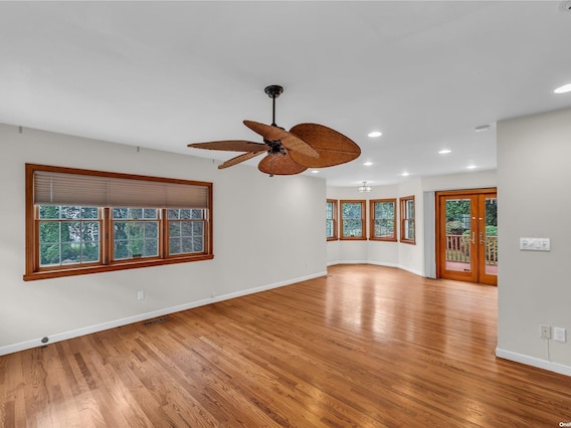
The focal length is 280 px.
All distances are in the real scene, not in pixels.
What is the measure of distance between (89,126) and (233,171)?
250 centimetres

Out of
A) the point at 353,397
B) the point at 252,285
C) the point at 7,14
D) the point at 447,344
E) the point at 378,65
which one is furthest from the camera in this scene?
the point at 252,285

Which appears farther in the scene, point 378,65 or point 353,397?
point 353,397

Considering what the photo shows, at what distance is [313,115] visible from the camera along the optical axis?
2.83 m

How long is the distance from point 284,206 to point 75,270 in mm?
3960

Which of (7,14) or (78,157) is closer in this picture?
(7,14)

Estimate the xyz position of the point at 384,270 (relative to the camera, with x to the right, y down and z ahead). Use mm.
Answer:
(2771, 1603, 8080)

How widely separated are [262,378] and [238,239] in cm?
299

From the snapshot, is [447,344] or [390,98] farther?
[447,344]

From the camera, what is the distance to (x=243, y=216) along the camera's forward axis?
5.42 meters

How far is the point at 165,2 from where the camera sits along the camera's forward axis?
1334 millimetres

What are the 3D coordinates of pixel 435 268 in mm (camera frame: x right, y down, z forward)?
(3678, 1349, 7105)

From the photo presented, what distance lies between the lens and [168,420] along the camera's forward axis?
204 centimetres

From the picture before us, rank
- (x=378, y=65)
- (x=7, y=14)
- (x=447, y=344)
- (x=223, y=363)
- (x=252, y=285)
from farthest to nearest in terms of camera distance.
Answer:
(x=252, y=285) → (x=447, y=344) → (x=223, y=363) → (x=378, y=65) → (x=7, y=14)

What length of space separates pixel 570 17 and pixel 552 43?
26 centimetres

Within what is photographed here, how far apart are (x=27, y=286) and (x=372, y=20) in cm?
420

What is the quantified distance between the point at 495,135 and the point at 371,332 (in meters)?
2.92

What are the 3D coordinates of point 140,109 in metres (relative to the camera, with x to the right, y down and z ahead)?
(-1.40, -1.01, 2.65)

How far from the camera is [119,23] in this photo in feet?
4.81

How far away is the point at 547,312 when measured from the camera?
2824 millimetres

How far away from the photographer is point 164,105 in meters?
2.59

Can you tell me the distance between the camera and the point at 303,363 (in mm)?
2892

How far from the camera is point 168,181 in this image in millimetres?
4308
